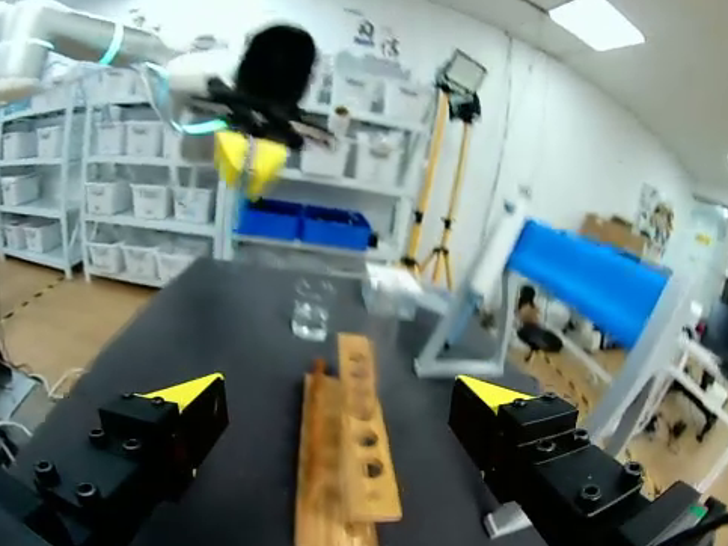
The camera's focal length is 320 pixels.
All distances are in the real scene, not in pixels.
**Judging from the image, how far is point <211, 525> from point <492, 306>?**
3.01m

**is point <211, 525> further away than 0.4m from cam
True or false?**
false

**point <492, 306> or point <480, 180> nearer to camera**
point <480, 180>

